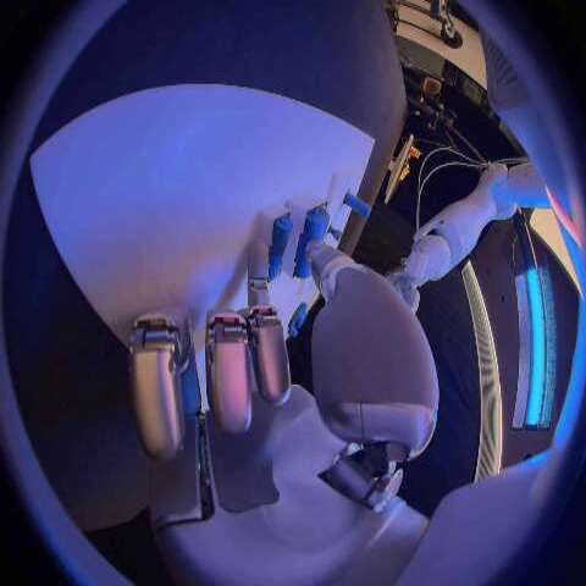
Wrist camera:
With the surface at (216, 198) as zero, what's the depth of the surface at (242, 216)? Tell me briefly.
Roughly 23 millimeters farther from the camera.
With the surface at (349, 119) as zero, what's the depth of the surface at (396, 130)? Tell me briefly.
Roughly 208 millimeters farther from the camera.
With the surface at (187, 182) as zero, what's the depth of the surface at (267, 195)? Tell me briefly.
Roughly 49 millimeters farther from the camera.
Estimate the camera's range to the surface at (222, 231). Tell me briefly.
Depth: 98 millimeters.
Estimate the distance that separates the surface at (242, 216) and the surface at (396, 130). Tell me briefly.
About 566 millimeters, straight-line.
